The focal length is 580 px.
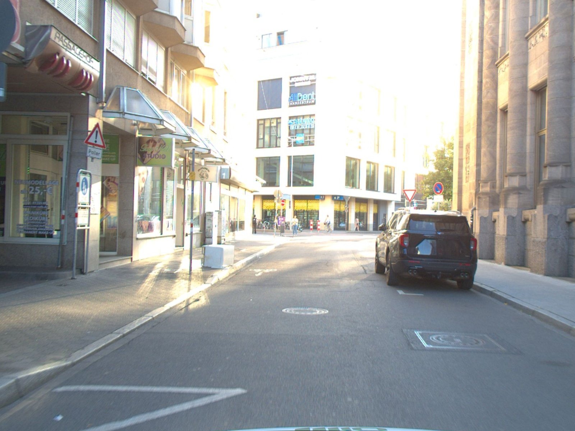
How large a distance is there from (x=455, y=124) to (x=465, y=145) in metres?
1.46

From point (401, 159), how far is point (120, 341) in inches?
2854

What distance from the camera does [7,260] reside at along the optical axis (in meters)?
13.0

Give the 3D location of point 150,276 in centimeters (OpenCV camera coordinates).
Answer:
(-311, 133, 1338)

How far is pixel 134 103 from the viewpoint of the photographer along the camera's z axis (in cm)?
1582

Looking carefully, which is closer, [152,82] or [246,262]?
[152,82]

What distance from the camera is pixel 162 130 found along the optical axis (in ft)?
53.0

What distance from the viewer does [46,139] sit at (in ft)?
43.5

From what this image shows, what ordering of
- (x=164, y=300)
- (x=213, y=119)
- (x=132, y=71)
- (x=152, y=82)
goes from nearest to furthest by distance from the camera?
(x=164, y=300)
(x=132, y=71)
(x=152, y=82)
(x=213, y=119)

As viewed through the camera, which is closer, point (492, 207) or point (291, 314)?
point (291, 314)

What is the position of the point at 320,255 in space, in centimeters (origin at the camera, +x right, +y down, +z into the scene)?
(130, 148, 2270)

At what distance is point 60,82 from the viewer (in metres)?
11.4

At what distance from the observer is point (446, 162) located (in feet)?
191

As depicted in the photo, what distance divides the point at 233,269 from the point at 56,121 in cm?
583

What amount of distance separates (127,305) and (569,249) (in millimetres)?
11195

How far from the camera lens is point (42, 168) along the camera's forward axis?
14702 millimetres

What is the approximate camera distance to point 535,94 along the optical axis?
1821 cm

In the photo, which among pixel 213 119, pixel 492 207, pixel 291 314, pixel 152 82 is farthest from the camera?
pixel 213 119

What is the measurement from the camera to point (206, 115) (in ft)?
83.9

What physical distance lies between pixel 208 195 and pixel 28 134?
40.9 feet

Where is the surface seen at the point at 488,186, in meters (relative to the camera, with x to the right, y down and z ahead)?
(7.65, -1.05, 21.80)

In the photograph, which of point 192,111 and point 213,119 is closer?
point 192,111

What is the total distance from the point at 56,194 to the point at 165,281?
527 centimetres
